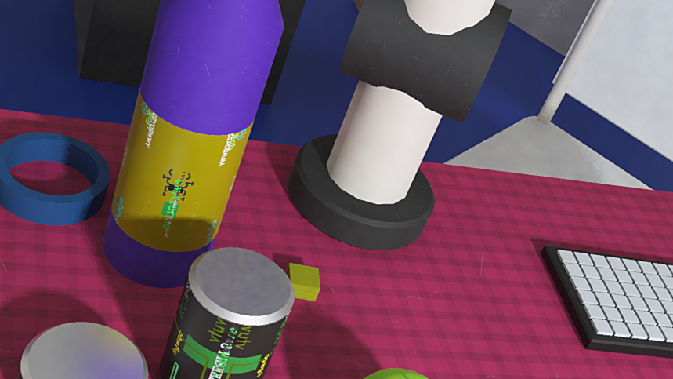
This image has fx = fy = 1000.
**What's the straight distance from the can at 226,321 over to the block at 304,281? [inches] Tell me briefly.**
Somewhere around 7.8 inches.

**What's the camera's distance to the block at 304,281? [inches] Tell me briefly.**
I'd say 33.0 inches.

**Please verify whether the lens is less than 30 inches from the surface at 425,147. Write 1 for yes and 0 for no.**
0

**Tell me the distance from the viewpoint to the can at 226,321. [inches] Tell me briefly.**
Roughly 25.4 inches from the viewpoint.

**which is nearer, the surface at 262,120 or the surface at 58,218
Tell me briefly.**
Going with the surface at 58,218.

